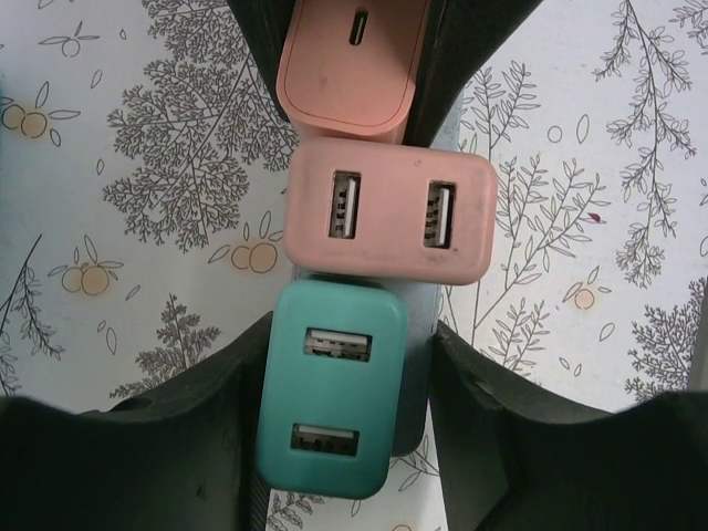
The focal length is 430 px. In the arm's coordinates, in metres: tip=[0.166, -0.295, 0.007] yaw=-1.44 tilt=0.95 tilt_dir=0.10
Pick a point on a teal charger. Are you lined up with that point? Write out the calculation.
Teal charger: at (333, 387)
Where the gripper would land if it went straight down: (353, 320)
Error right in the image ≈ -0.006 m
Error up in the image ≈ -0.009 m
Image right, in the arm's axes = (cos(yaw), sin(yaw)) = (cos(-1.44), sin(-1.44)) = (0.130, -0.991)
Image up, in the arm's axes = (-sin(yaw), cos(yaw)) = (0.991, 0.130)
Move = error right * image right + error up * image up = -0.006 * (0.130, -0.991) + (-0.009) * (0.991, 0.130) = (-0.010, 0.005) m
New position = tip + move = (0.166, -0.295) + (-0.010, 0.005) = (0.156, -0.290) m
Distance to move = sqrt((-0.010)^2 + 0.005^2) = 0.011 m
Lined up (within 0.02 m)? 0.011 < 0.02, so yes
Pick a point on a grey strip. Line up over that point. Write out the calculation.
Grey strip: at (419, 387)
Where the gripper would land if it went straight down: (353, 320)
Error right in the image ≈ 0.016 m
Error up in the image ≈ -0.015 m
Image right, in the arm's axes = (cos(yaw), sin(yaw)) = (cos(-1.44), sin(-1.44)) = (0.130, -0.991)
Image up, in the arm's axes = (-sin(yaw), cos(yaw)) = (0.991, 0.130)
Move = error right * image right + error up * image up = 0.016 * (0.130, -0.991) + (-0.015) * (0.991, 0.130) = (-0.013, -0.018) m
New position = tip + move = (0.166, -0.295) + (-0.013, -0.018) = (0.153, -0.313) m
Distance to move = sqrt((-0.013)^2 + (-0.018)^2) = 0.022 m
Lined up to begin with (within 0.02 m)? 0.022 >= 0.02, so no
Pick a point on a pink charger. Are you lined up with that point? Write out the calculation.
Pink charger: at (387, 216)
Where the gripper would land if it went straight down: (353, 320)
Error right in the image ≈ 0.004 m
Error up in the image ≈ 0.023 m
Image right, in the arm's axes = (cos(yaw), sin(yaw)) = (cos(-1.44), sin(-1.44)) = (0.130, -0.991)
Image up, in the arm's axes = (-sin(yaw), cos(yaw)) = (0.991, 0.130)
Move = error right * image right + error up * image up = 0.004 * (0.130, -0.991) + 0.023 * (0.991, 0.130) = (0.023, -0.001) m
New position = tip + move = (0.166, -0.295) + (0.023, -0.001) = (0.189, -0.296) m
Distance to move = sqrt(0.023^2 + (-0.001)^2) = 0.023 m
Lined up (within 0.02 m)? 0.023 >= 0.02, so no
